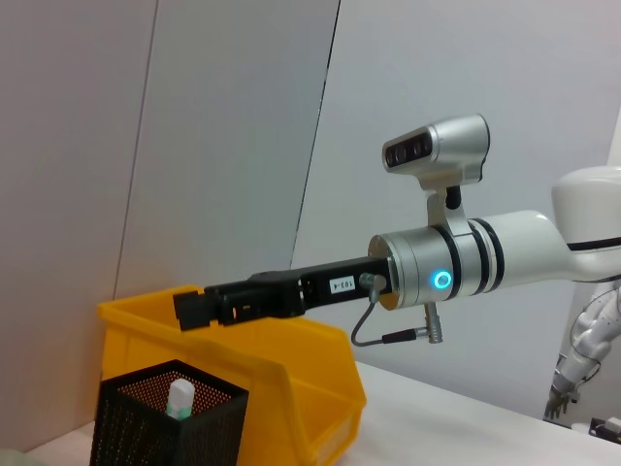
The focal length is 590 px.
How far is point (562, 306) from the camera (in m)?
0.805
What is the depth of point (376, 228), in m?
0.873
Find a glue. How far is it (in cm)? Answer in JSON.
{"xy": [181, 396], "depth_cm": 36.2}
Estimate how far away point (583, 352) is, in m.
1.937
